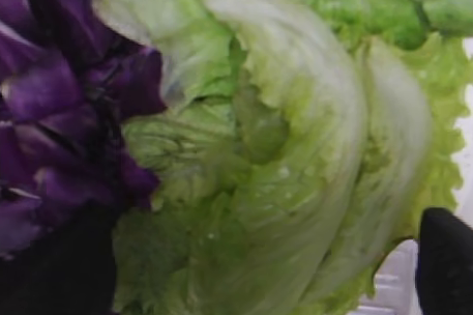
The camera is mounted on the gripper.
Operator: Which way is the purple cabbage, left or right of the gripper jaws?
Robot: left
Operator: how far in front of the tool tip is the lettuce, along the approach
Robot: 1 cm
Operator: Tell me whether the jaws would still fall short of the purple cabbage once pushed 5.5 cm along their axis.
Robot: no
